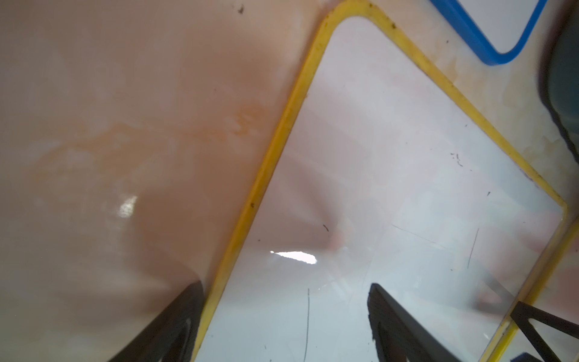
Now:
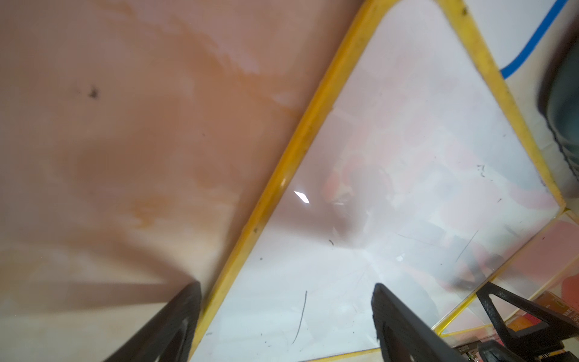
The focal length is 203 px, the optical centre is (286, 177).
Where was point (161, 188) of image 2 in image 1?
[265, 97]
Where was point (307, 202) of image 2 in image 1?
moved
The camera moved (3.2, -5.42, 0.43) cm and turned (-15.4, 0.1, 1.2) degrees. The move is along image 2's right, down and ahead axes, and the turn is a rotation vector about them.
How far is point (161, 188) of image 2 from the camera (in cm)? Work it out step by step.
Same point in image 1: (265, 97)
Lens distortion: small
Corrected for the turn = (265, 97) rotated by (15.4, -0.1, -1.2) degrees = (259, 25)
Shift in y = 25 − 188 = -163 px
Pixels from centre = 25 − 177 = -152 px
Depth = (focal length × move down − pixels from centre × move ahead) ÷ shift = (203 × (-5.42) − (-152) × 0.43) ÷ (-163) = (-1100.26 − (-65.36)) ÷ (-163) = -1034.9 ÷ (-163) = 6.3 cm
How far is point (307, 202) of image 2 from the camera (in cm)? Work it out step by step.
Same point in image 1: it moved, so can't triangulate
Depth by eye ≈ 8.9 cm
